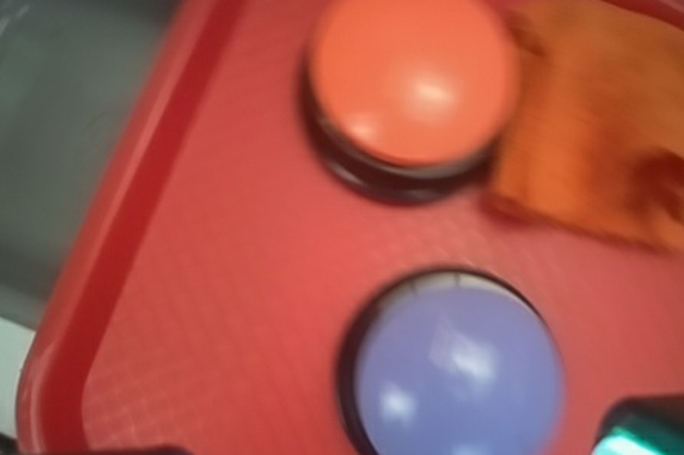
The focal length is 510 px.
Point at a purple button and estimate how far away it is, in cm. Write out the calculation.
Pixel: (451, 365)
Edges: (341, 383), (562, 383)
Apparent span = 562 - 341 = 221 px
Real span ≈ 7.8 cm
Distance = focal length × real span / apparent span = 510 × 7.8 / 221 = 18.0 cm
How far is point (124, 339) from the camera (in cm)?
19.2
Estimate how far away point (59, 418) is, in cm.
17.9
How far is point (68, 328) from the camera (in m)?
0.18
